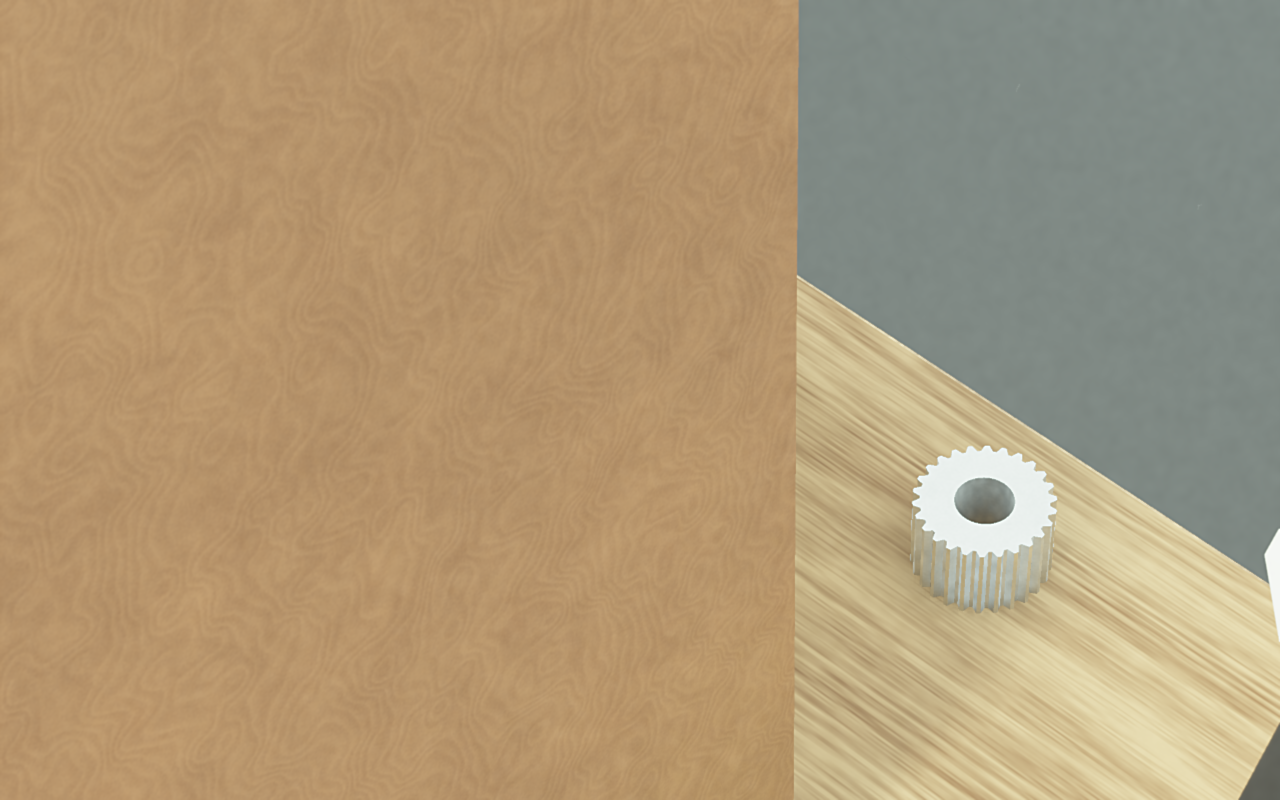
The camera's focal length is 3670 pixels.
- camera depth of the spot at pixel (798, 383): 0.91 meters
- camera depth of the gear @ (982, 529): 0.85 meters
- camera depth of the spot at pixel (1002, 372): 1.73 meters
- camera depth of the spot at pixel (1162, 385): 1.72 meters
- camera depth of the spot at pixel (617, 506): 0.65 meters
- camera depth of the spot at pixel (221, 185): 0.51 meters
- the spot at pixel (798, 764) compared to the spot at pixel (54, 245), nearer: The spot at pixel (54, 245)
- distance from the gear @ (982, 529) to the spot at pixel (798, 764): 0.07 meters
